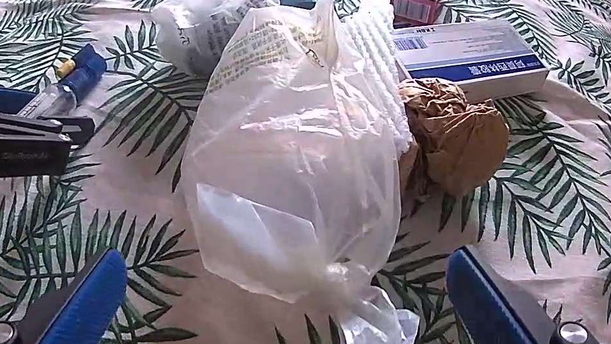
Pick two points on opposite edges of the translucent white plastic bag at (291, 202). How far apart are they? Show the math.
Physical size: about 7.7 cm
Edges: (190, 216), (398, 189)
Size in pixels = sqrt((398 - 190)^2 + (216 - 189)^2) = 210 px
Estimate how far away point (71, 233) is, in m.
0.193
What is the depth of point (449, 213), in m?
0.207
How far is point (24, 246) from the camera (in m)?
0.187
